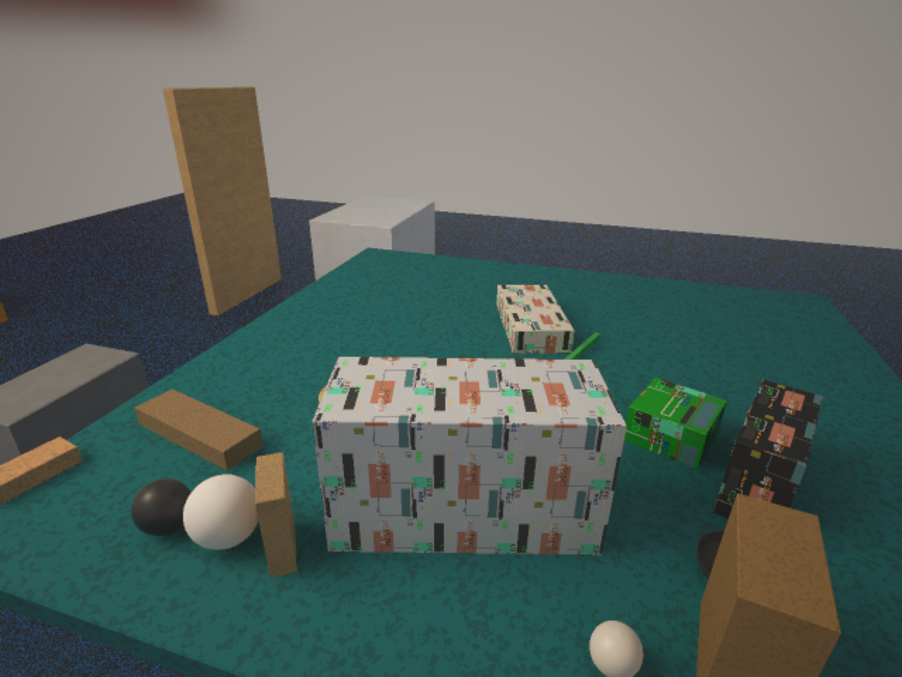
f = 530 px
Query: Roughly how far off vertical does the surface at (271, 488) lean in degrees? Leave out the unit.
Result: 90
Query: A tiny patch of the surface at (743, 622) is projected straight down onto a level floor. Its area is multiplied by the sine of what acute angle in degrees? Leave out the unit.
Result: 0
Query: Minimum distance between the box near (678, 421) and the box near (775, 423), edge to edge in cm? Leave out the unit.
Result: 2.9
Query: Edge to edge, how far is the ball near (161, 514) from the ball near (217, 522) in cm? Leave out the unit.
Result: 0.6
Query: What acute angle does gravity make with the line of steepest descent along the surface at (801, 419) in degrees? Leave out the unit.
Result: 90
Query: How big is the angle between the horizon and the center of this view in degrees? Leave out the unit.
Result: 26
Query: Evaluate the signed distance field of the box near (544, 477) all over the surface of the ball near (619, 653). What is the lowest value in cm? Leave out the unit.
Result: 8.5
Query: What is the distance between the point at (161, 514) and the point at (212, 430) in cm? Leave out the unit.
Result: 14.3
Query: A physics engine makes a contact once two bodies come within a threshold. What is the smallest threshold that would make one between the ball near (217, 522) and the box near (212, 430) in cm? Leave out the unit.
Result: 6.9
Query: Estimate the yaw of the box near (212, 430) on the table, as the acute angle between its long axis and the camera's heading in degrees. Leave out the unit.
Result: 60
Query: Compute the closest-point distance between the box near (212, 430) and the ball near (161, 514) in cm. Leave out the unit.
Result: 6.0
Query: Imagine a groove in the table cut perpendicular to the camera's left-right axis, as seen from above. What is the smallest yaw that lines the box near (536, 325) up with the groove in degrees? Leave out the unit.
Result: 3
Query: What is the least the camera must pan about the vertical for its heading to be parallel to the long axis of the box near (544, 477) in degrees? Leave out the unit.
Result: 90
